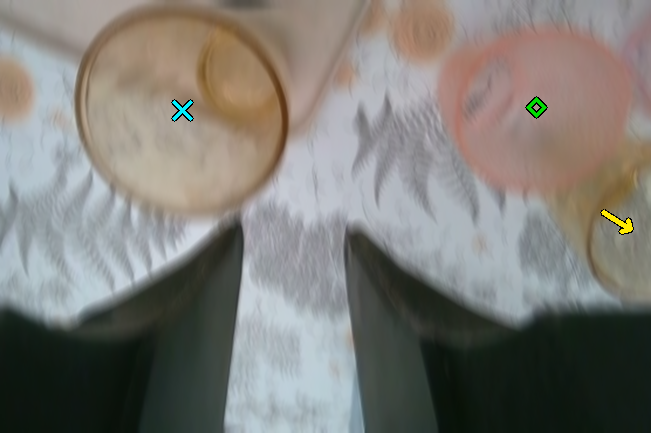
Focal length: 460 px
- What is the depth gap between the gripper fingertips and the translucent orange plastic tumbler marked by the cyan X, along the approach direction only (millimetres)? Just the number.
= 58
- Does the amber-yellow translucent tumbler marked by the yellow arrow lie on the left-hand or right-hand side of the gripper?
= right
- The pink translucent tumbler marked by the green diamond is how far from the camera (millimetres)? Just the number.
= 206
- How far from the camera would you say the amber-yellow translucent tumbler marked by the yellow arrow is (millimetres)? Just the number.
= 326
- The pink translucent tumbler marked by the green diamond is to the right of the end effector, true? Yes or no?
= yes
